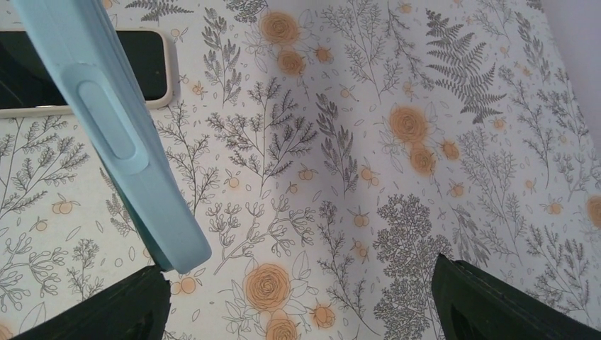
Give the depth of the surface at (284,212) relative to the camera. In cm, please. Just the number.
27.9
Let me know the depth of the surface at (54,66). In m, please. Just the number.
0.065
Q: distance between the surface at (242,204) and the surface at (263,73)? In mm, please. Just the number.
133
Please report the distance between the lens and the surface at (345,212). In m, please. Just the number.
0.292
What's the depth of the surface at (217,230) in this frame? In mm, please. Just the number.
263
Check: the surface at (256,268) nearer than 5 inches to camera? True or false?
false
